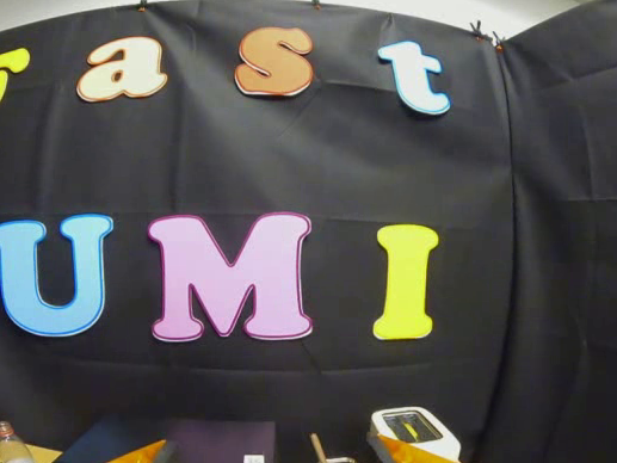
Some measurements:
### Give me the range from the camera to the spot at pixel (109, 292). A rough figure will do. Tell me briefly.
Along the camera's viewing axis, the spot at pixel (109, 292) is 78 cm out.

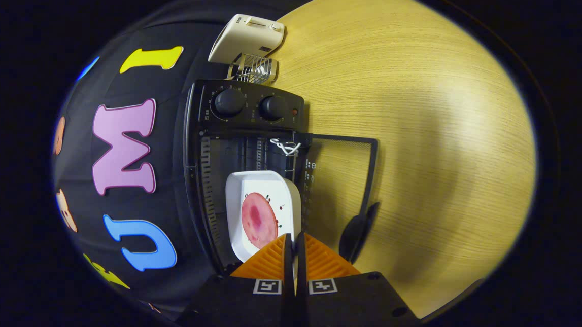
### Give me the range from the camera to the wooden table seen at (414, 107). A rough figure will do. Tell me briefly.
Along the camera's viewing axis, the wooden table seen at (414, 107) is 14 cm out.

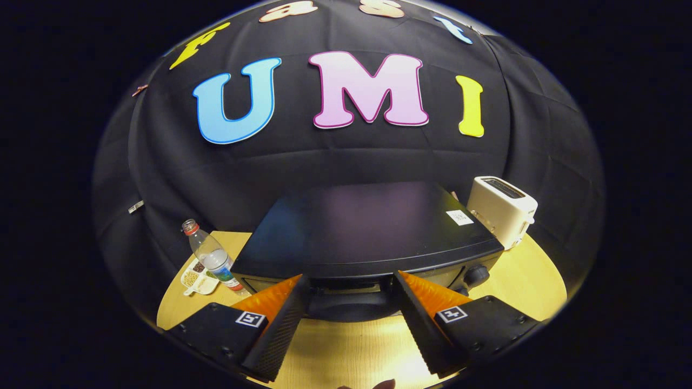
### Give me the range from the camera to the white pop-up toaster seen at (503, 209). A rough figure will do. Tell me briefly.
Along the camera's viewing axis, the white pop-up toaster seen at (503, 209) is 32 cm out.

